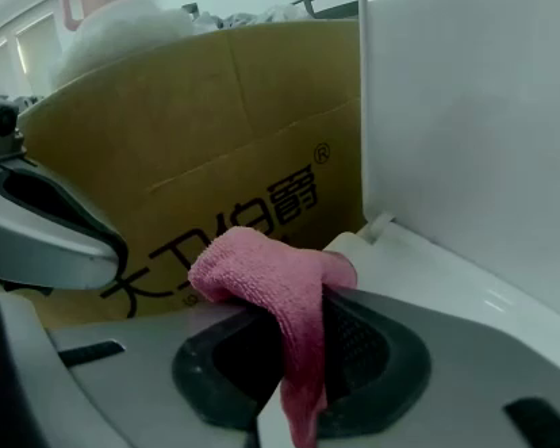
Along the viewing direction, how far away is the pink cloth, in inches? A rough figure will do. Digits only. 4
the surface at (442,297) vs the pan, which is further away Pan not visible.
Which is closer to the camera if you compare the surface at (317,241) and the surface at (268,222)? surface at (268,222)
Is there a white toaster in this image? No.
